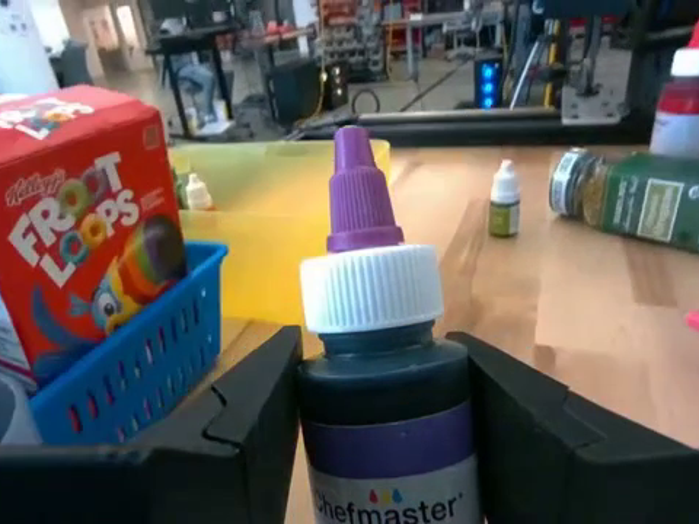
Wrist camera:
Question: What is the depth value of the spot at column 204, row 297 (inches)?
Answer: 9

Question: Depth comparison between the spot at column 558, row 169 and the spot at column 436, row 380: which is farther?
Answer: spot at column 558, row 169

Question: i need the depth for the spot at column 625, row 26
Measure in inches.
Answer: 18

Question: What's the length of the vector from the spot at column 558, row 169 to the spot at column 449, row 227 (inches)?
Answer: 3

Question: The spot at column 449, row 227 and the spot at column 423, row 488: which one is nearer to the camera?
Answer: spot at column 423, row 488

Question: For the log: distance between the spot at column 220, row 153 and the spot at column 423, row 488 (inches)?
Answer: 13

